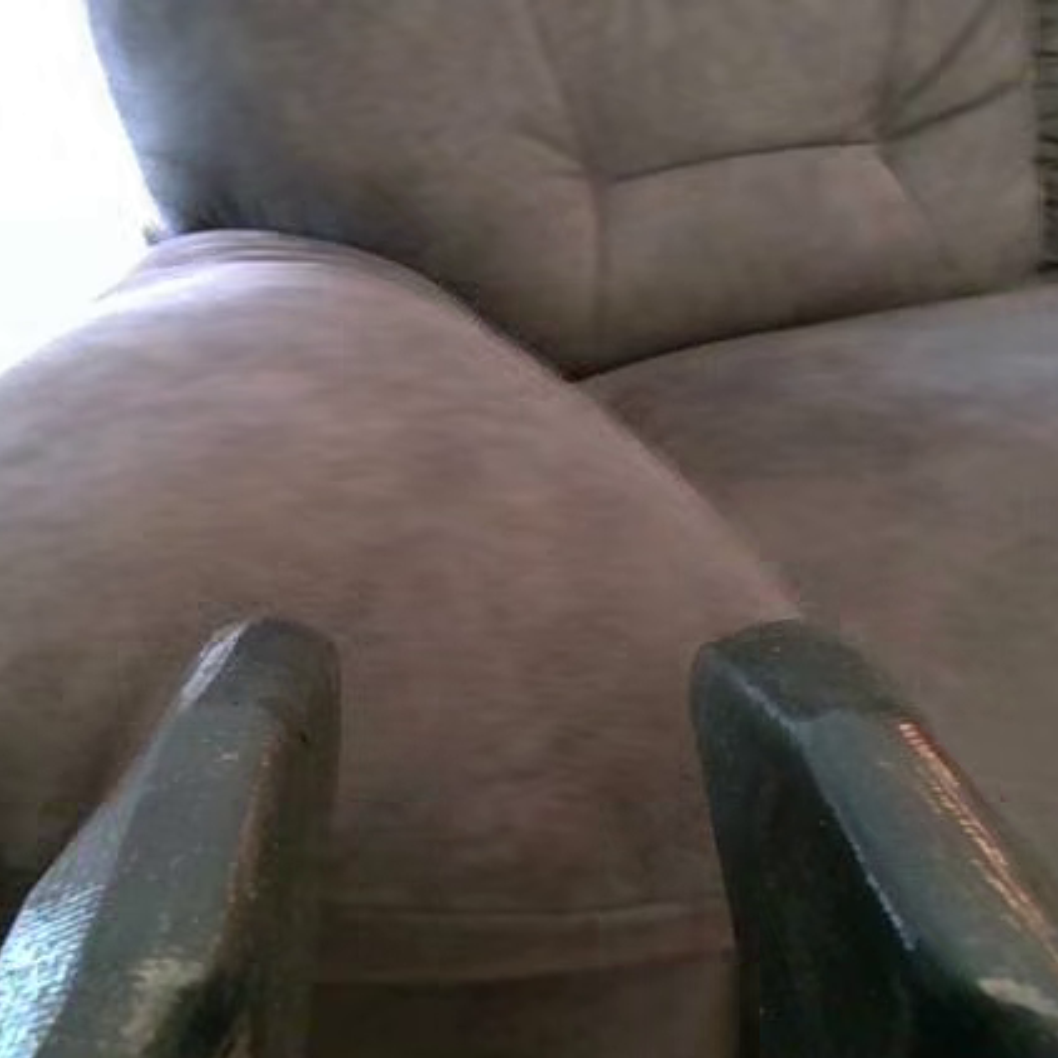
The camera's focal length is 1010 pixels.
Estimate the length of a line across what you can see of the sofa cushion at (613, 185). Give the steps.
True size ≈ 68.6 cm
Opposite edges: (151, 185), (1036, 185)
Size in the image = 1036 - 151 = 885 px
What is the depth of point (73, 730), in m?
0.190
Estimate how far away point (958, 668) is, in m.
0.346
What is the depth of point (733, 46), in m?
0.704
